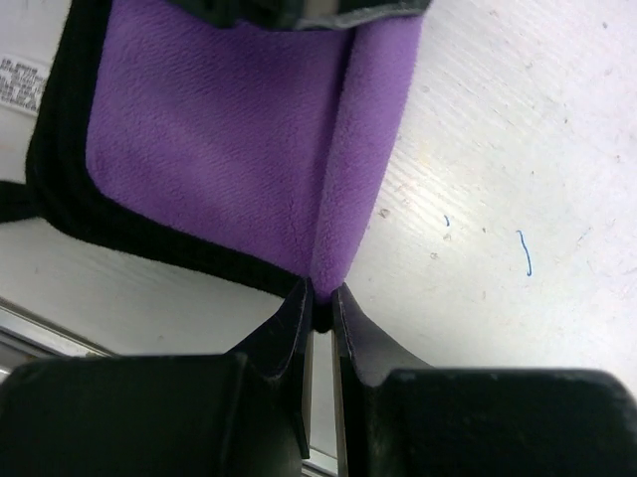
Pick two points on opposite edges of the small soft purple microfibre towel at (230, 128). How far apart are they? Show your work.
Actual span ~ 12.1 cm
Endpoints: (94, 100), (387, 161)
Span in pixels = sqrt((387 - 94)**2 + (161 - 100)**2) = 299 px
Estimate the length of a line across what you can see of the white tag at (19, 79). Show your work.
Actual span ~ 2.1 cm
Endpoints: (12, 109), (25, 60)
Span in pixels = sqrt((25 - 12)**2 + (109 - 60)**2) = 51 px
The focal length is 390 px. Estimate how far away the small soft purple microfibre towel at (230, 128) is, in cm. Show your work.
Depth = focal length * actual span / span in pixels = 390 * 12.1 / 299 = 15.8 cm
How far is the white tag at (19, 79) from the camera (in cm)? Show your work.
Depth = focal length * actual span / span in pixels = 390 * 2.1 / 51 = 16.1 cm
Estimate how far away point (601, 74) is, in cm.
18.5
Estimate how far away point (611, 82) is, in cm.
18.6
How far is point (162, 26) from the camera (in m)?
0.152
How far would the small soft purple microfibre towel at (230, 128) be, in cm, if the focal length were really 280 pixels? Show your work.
Depth = focal length * actual span / span in pixels = 280 * 12.1 / 299 = 11.3 cm
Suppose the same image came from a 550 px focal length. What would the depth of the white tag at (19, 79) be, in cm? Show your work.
Depth = focal length * actual span / span in pixels = 550 * 2.1 / 51 = 22.6 cm
